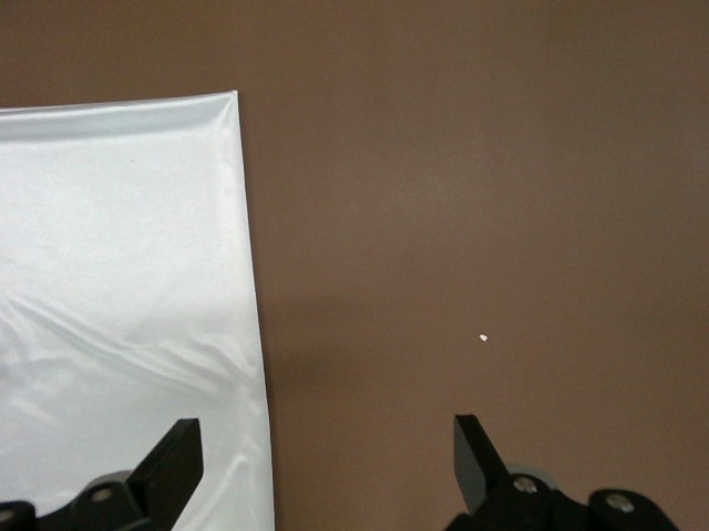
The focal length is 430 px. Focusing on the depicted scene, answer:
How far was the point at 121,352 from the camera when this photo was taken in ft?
1.910

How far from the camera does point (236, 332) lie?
1.901 feet

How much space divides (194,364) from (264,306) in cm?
12.5

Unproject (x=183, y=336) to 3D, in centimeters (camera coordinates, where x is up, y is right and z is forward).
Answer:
(-9.5, -23.6, 58.1)

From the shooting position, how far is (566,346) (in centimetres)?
58.1

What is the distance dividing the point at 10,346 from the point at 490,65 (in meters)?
0.749

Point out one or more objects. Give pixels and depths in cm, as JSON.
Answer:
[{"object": "cloth", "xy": [112, 278], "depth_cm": 57.6}]

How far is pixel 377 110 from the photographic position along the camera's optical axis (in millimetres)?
563

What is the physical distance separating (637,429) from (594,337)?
0.145 m

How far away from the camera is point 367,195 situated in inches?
22.43

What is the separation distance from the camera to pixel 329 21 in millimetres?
556

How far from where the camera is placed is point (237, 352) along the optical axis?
1.906ft

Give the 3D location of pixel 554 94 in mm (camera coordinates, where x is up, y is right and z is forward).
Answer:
(228, 260, 561)

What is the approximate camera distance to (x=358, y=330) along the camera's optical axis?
22.84 inches

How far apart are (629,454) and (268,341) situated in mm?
525
